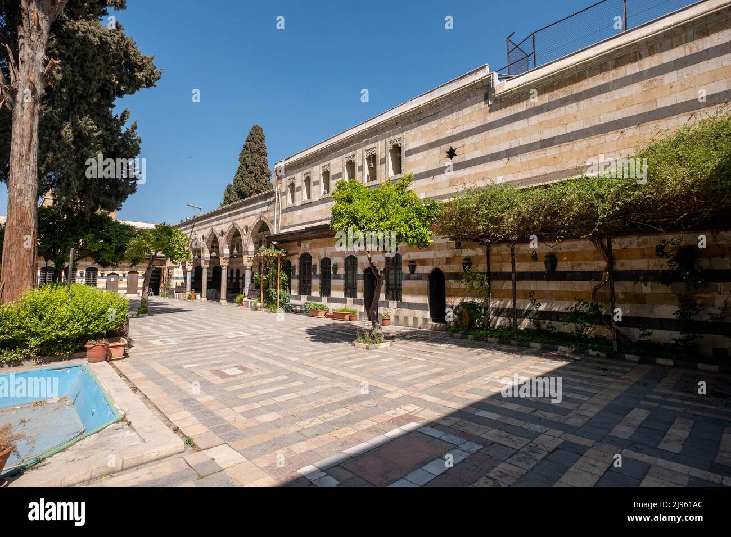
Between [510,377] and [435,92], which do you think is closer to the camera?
[510,377]

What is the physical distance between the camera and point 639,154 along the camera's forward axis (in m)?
7.49

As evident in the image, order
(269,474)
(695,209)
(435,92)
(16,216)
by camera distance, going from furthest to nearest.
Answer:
1. (435,92)
2. (16,216)
3. (695,209)
4. (269,474)

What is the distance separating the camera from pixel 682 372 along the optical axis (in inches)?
299

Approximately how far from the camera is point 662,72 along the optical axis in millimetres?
8695

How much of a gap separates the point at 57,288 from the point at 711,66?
19099mm

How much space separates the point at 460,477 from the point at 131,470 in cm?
355

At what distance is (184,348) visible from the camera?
400 inches

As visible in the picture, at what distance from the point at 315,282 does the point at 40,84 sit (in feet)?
42.1

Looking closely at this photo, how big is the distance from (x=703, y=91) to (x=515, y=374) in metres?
8.12

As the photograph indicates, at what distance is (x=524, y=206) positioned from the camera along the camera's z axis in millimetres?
8695

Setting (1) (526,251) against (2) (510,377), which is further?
(1) (526,251)

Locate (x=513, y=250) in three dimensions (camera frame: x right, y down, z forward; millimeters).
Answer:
(4618, -572, 10648)

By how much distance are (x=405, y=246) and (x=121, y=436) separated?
11638 mm

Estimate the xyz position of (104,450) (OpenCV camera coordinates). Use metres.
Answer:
(-3.09, 2.16, 4.04)

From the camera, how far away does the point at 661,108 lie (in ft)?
28.4

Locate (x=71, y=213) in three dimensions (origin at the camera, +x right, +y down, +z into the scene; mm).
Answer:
(-13704, -2557, 15875)

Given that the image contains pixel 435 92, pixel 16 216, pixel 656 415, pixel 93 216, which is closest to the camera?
pixel 656 415

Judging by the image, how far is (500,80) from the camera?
12484mm

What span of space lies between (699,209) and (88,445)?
35.4 feet

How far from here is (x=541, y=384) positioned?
264 inches

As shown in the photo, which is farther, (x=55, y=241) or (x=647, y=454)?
(x=55, y=241)
